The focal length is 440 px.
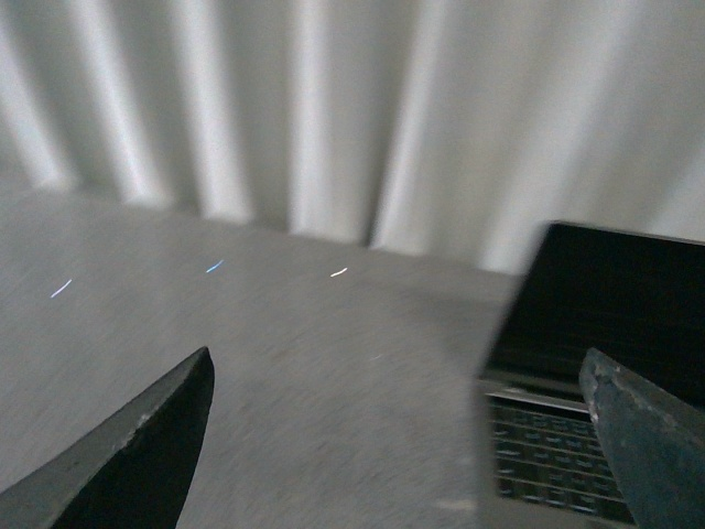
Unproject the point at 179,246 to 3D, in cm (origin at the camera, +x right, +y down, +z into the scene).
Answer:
(-24.1, -3.5, 61.2)

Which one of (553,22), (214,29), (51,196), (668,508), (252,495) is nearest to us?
(668,508)

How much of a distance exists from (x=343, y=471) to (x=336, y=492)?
19 mm

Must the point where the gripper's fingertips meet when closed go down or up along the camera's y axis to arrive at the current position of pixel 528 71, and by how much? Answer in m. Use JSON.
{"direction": "up", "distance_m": 0.249}

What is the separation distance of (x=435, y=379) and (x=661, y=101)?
1.338ft

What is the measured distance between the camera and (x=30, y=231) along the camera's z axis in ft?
2.010

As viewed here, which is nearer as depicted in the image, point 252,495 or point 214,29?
point 252,495

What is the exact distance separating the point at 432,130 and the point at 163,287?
386 mm

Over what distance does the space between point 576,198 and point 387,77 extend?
28.6 centimetres

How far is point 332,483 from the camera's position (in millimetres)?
355

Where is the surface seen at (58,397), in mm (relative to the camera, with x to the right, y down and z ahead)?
(-268, 115, 399)

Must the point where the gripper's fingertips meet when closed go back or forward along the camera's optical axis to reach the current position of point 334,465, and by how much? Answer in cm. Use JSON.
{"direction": "forward", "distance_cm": 26.6}

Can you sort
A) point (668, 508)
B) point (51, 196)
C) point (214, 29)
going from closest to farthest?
point (668, 508) < point (214, 29) < point (51, 196)

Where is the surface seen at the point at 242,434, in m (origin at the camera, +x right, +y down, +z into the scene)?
(-0.096, 0.143, 0.384)

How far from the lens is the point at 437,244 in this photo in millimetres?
672

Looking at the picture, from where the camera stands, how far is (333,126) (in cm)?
56.6

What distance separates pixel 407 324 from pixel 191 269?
28.7 cm

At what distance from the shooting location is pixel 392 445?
38.8 cm

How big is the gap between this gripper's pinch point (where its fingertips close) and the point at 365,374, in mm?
362

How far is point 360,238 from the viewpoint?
2.202 feet

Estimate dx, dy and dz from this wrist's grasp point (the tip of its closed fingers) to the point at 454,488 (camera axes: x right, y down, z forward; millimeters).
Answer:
(75, 157, 257)

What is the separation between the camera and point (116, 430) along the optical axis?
7.1 centimetres

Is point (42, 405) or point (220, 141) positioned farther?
point (220, 141)

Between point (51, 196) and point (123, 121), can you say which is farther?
point (51, 196)

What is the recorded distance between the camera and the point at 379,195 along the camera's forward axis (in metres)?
0.613

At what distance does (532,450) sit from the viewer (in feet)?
1.280

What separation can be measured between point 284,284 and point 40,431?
288 mm
